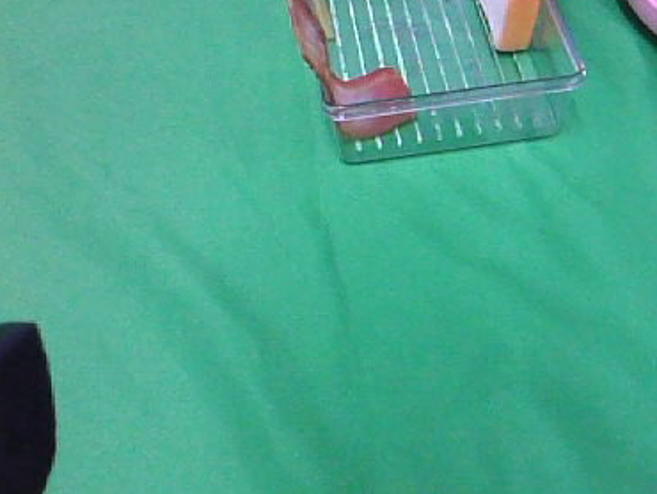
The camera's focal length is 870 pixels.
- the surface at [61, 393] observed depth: 40.5 cm
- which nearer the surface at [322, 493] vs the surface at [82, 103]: the surface at [322, 493]
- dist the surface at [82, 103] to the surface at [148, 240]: 10.6 cm
